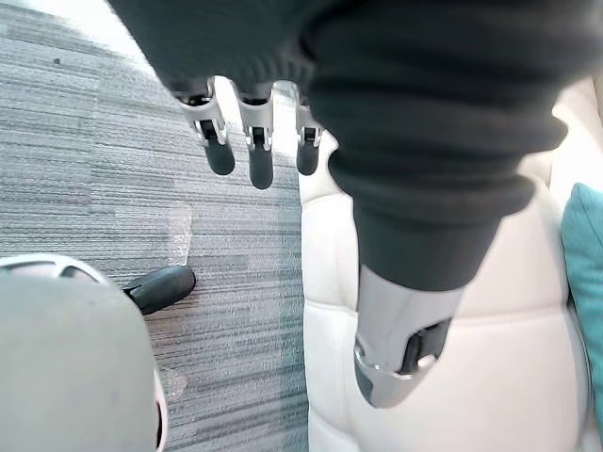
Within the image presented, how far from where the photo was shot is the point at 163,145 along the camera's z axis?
604mm

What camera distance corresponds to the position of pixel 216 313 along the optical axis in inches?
23.58

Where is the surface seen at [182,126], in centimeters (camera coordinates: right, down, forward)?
(-27.8, -23.4, 62.5)

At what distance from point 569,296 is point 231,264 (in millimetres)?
568

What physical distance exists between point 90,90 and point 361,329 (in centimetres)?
72.7

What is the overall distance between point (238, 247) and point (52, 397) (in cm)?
53.1

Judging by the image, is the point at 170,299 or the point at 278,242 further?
the point at 278,242

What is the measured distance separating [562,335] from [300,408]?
1.698ft

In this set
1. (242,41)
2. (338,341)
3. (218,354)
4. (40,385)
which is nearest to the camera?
(242,41)

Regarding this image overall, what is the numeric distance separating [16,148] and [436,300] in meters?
0.73

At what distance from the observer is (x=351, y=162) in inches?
2.45

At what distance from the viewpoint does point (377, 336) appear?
81mm

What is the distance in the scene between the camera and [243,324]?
617 mm

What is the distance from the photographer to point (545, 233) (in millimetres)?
365

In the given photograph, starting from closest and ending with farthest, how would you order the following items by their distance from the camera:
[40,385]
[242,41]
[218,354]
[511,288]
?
[242,41] → [40,385] → [511,288] → [218,354]

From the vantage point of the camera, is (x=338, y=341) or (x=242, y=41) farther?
(x=338, y=341)

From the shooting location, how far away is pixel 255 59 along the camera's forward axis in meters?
0.07

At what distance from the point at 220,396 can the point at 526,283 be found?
57.0 centimetres

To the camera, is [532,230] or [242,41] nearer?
[242,41]

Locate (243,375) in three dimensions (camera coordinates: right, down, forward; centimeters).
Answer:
(-13.9, 29.8, 60.4)

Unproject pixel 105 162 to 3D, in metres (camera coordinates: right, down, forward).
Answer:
(-0.399, -0.141, 0.562)

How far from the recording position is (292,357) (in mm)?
650

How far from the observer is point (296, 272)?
0.68 m
